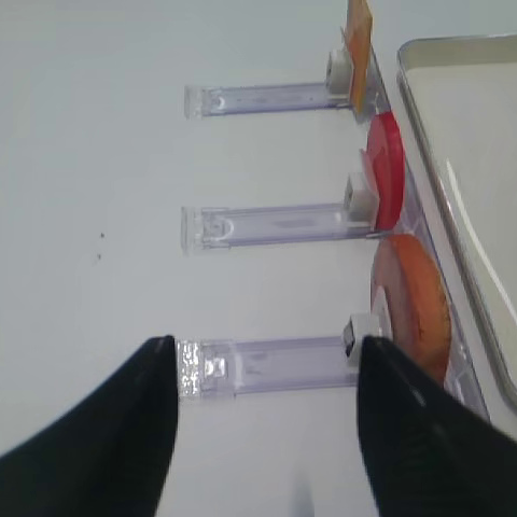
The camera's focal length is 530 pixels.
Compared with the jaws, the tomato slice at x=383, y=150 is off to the right.
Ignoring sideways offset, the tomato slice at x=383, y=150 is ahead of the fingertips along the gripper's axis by 250mm.
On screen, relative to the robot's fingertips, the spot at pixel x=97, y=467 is lower.
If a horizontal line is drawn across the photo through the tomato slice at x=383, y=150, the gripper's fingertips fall below it.
